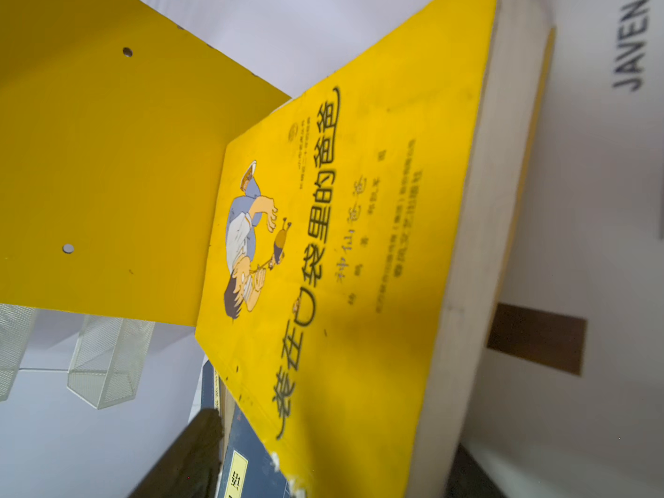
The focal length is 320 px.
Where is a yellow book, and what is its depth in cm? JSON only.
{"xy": [370, 185], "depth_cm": 9.2}
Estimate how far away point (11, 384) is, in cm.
46.5
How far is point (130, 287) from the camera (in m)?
0.219
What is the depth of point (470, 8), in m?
0.073
